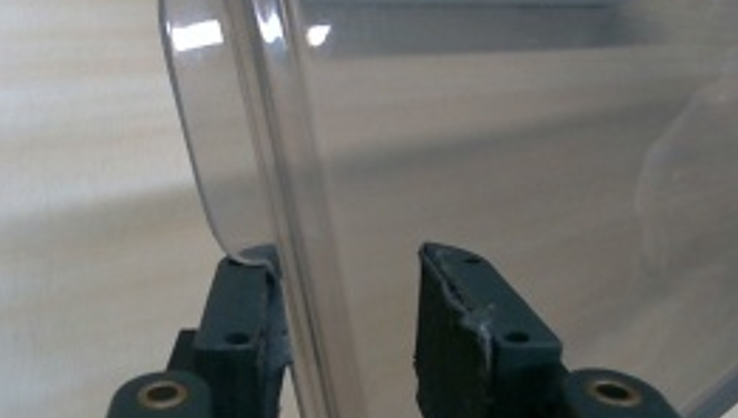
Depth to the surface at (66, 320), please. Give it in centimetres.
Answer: About 15.9 centimetres.
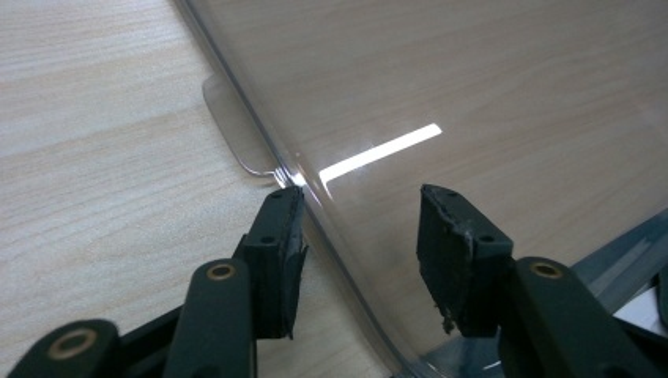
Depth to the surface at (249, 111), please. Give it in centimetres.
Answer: About 17.4 centimetres.
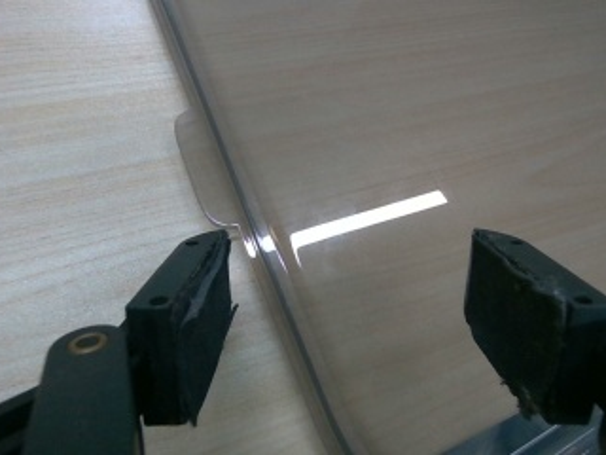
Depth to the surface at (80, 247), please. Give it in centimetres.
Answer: About 15.7 centimetres.
